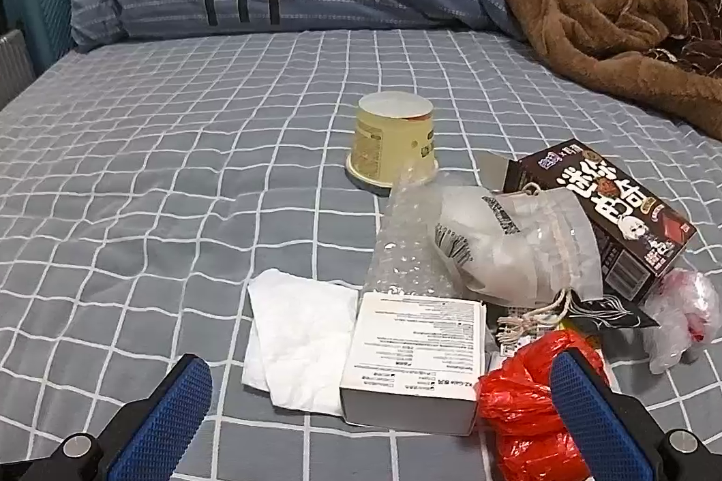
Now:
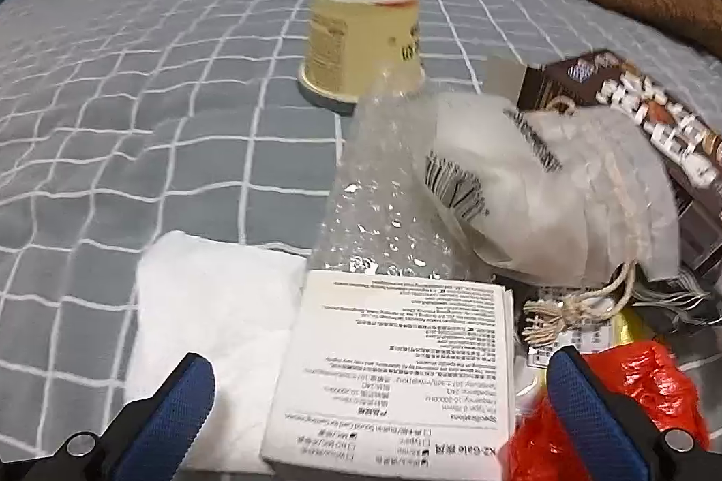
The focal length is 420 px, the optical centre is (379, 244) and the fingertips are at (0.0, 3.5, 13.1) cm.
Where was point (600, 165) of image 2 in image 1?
[548, 229]
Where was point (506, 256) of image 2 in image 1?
[482, 285]
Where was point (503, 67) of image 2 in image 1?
[493, 161]
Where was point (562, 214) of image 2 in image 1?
[516, 259]
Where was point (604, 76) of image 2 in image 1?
[566, 164]
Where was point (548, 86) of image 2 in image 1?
[524, 174]
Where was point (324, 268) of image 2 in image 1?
[373, 291]
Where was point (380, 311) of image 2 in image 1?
[408, 313]
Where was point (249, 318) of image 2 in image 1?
[323, 325]
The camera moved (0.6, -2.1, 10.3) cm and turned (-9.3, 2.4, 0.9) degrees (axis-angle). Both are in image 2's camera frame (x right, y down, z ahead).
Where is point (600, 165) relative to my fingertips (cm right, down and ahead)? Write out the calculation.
In image 1: (548, 229)
Lens distortion: too large to triangulate
Depth: about 16.2 cm
Right of the camera: about 9.6 cm
Down from the camera: about -3.5 cm
From the fingertips = (right, down, depth) - fingertips = (9.6, -3.5, 16.2) - (0.0, 3.5, 13.1) = (9.6, -7.0, 3.1) cm
Between the fingers? no
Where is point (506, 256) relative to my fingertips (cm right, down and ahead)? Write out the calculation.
In image 1: (482, 285)
Lens distortion: small
Without the rotation = (482, 285) rotated by (9.3, -2.4, -0.9) degrees = (463, 215)
Shift in x = 463 - 506 = -43 px
Pixels from centre = 463 - 379 = 84 px
Depth = (focal length * move right - pixels from centre * move ahead) / shift = (420 * 0.6 - 84 * 10.3) / (-43) = (252 - 865.2) / (-43) = -613.2 / (-43) = 14.3 cm
Right of the camera = (x - centre x) * depth / focal length = (506 - 379) * 14.3 / 420 = 4.3 cm
Down from the camera = (y - centre y) * depth / focal length = (256 - 244) * 14.3 / 420 = 0.4 cm
From the fingertips = (right, down, depth) - fingertips = (4.3, 0.4, 14.3) - (0.0, 3.5, 13.1) = (4.3, -3.1, 1.2) cm
Between the fingers? no
